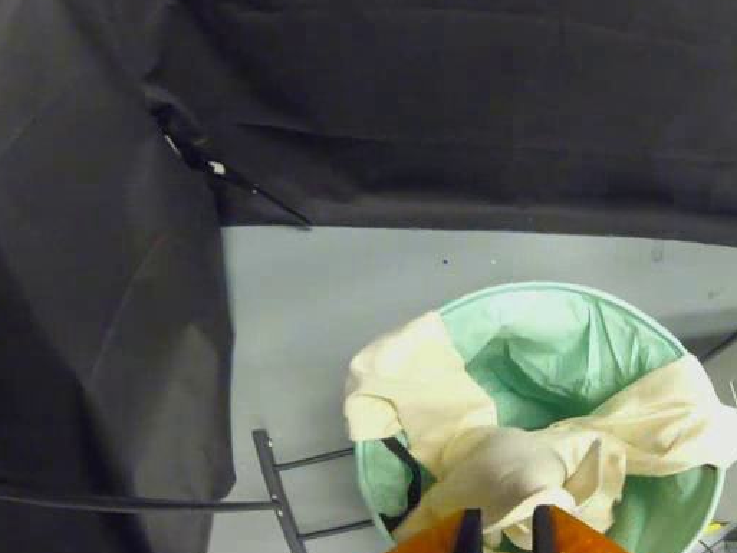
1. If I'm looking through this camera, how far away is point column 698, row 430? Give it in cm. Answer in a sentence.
Seen from the camera, point column 698, row 430 lies at a depth of 36.0 cm.
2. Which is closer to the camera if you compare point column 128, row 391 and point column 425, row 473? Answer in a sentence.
The nearer to the camera, of point column 128, row 391 and point column 425, row 473, is point column 425, row 473.
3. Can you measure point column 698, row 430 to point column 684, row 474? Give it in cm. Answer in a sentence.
Measured in 3D, the distance from point column 698, row 430 to point column 684, row 474 is 6.6 cm.
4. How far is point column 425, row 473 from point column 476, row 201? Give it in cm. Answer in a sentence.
The vector from point column 425, row 473 to point column 476, row 201 has a length of 69.7 cm.
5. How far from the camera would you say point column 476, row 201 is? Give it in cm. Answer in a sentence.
The camera sees point column 476, row 201 at a depth of 96.6 cm.
